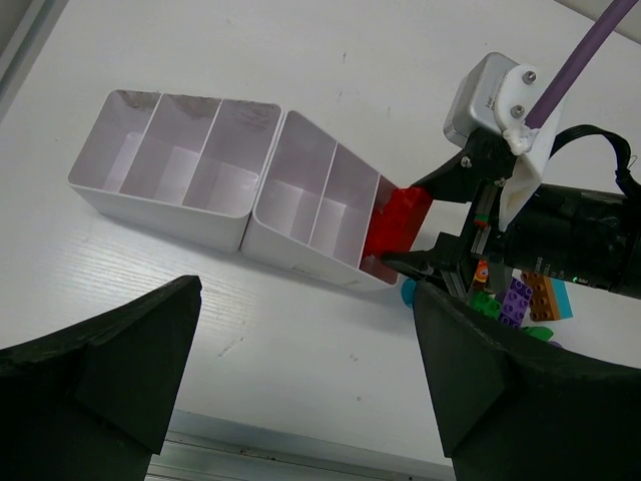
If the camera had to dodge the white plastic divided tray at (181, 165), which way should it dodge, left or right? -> right
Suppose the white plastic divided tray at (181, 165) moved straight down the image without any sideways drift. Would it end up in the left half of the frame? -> yes
